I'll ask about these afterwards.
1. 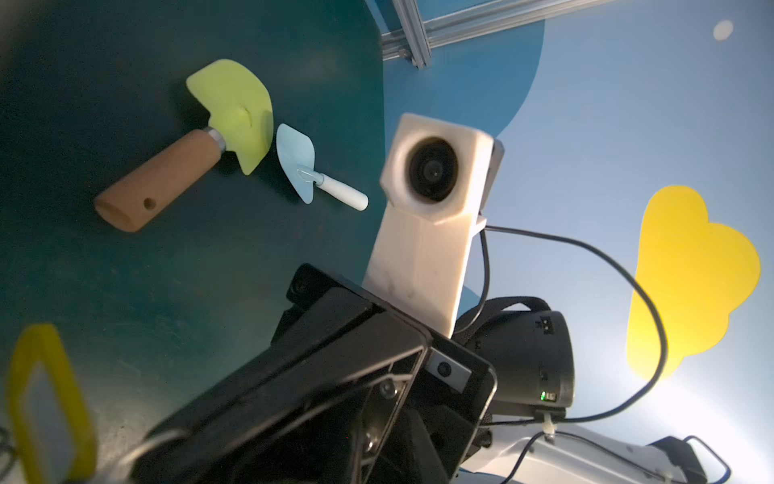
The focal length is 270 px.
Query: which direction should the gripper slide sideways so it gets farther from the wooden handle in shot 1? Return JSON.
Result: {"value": "right"}
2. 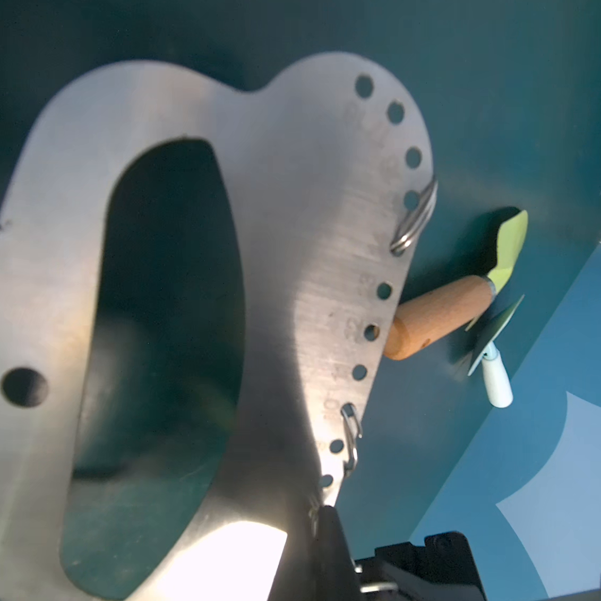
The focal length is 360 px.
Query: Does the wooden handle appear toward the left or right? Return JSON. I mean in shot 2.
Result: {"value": "right"}
